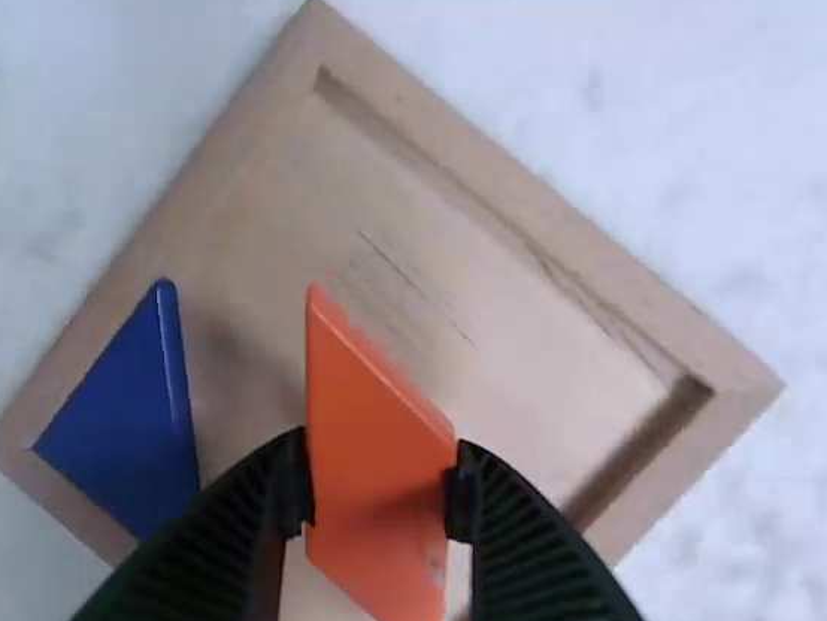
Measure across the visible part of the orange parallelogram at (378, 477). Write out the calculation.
True span ≈ 2.4 cm
Edges: (310, 478), (446, 477)
Apparent span = √((446 − 310)² + (478 − 477)²) = 136 px
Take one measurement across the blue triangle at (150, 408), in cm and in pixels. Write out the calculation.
True span ≈ 2.7 cm
Edges: (93, 365), (194, 441)
Apparent span = √((194 − 93)² + (441 − 365)²) = 126 px
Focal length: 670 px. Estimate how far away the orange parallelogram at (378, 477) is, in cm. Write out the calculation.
Depth = focal length × true span ÷ apparent span = 670 × 2.4 ÷ 136 = 11.8 cm
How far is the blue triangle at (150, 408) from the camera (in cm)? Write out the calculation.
Depth = focal length × true span ÷ apparent span = 670 × 2.7 ÷ 126 = 14.4 cm
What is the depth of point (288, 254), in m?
0.14
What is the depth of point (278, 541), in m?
0.11
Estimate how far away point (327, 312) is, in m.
0.11
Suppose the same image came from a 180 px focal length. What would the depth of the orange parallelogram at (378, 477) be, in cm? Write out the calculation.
Depth = focal length × true span ÷ apparent span = 180 × 2.4 ÷ 136 = 3.2 cm
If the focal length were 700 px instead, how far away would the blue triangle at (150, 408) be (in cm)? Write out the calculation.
Depth = focal length × true span ÷ apparent span = 700 × 2.7 ÷ 126 = 15.0 cm
